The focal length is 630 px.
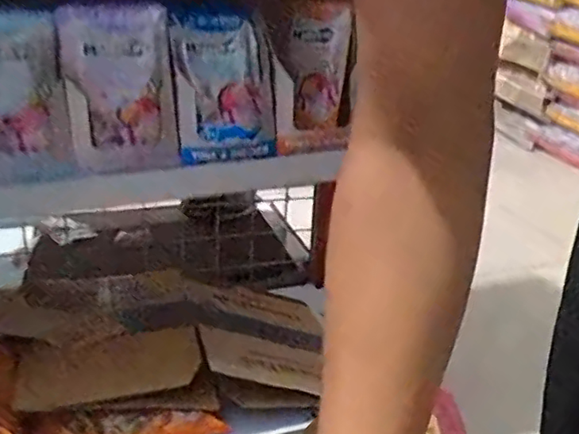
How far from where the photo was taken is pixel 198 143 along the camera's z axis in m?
0.56

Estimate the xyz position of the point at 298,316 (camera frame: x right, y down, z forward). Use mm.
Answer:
(12, 138, 873)

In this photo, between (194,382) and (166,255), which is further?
(166,255)

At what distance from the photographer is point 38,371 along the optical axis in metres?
0.64

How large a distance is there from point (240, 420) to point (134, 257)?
36.8 cm

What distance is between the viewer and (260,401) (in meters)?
0.68

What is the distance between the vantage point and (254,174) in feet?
1.92

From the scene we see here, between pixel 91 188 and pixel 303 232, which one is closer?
pixel 91 188

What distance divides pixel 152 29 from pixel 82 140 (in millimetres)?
110

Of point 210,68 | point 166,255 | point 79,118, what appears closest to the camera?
point 79,118

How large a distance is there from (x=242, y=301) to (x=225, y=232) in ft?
0.57

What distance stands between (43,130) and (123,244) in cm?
51.3

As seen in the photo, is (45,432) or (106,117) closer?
(106,117)

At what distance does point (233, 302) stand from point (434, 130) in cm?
57.0

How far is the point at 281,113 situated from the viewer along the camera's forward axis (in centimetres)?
57.5

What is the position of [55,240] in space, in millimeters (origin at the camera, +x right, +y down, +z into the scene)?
(-363, 36, 981)

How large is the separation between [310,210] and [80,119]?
53.7cm

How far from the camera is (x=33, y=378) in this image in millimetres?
627

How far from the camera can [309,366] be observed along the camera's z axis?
0.71 metres

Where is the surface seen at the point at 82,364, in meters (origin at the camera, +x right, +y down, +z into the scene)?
(-0.216, 0.155, 0.663)

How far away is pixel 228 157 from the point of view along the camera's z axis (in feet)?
1.86

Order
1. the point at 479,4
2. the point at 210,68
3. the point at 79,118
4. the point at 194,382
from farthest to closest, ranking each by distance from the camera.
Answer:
the point at 194,382 > the point at 210,68 > the point at 79,118 > the point at 479,4

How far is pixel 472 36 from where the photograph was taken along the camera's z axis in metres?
0.29
